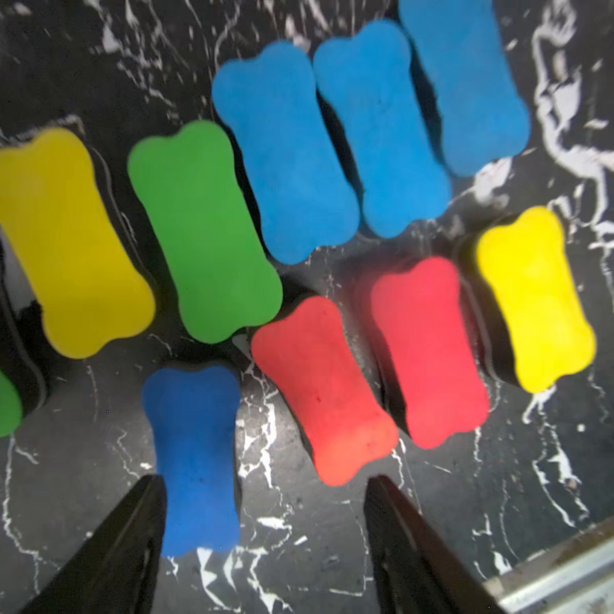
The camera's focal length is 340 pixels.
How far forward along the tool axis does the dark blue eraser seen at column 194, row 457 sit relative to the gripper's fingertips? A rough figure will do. 3 centimetres
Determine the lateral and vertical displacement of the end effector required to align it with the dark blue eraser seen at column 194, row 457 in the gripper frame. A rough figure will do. Left 3 centimetres, down 2 centimetres
